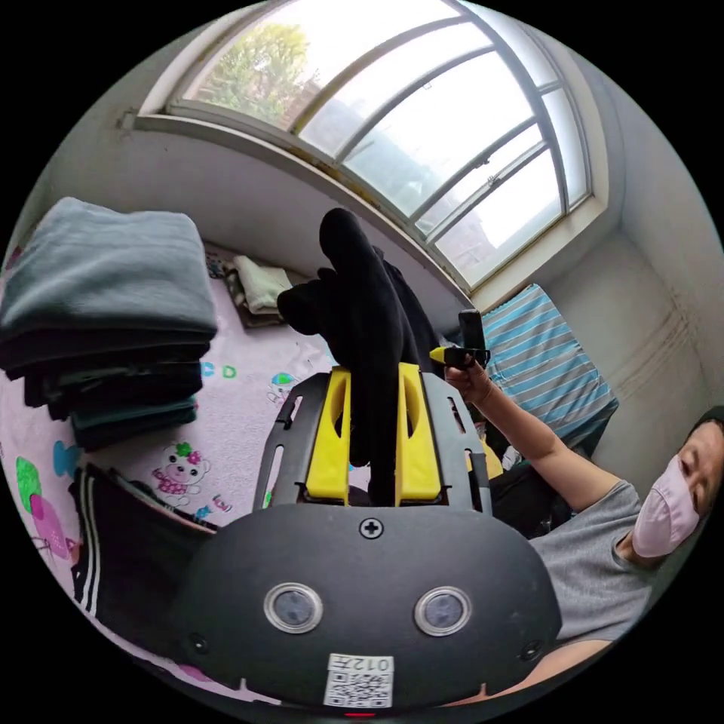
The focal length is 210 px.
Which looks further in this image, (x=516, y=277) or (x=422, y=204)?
(x=516, y=277)

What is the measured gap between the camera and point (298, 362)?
766 mm

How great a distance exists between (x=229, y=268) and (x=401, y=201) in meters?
1.115

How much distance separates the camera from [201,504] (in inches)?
13.06

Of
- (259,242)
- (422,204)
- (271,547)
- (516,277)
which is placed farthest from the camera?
(516,277)

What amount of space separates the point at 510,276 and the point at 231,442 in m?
2.566

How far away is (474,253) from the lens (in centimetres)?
169.7

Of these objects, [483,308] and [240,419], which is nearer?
[240,419]

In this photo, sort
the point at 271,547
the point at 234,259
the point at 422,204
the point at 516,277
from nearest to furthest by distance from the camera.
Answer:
the point at 271,547, the point at 234,259, the point at 422,204, the point at 516,277

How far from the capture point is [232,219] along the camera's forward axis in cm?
69.2

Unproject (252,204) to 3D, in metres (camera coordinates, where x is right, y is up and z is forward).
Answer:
(-0.474, 0.690, 0.664)

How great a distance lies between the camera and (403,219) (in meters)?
1.191

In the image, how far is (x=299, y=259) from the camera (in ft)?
3.303

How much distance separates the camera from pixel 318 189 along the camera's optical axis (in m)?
0.693

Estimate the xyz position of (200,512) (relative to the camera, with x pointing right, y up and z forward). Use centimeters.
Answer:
(-36.4, -32.1, 31.8)

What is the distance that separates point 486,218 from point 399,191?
0.882m

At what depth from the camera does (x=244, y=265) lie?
659mm

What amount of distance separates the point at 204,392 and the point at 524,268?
265.2 cm

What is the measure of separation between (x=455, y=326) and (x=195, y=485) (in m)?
2.291

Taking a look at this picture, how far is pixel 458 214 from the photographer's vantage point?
125.7cm

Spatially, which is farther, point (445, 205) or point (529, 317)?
point (529, 317)

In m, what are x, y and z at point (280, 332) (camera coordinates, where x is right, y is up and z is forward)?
(-0.327, 0.138, 0.782)

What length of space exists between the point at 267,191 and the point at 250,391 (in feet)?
2.613
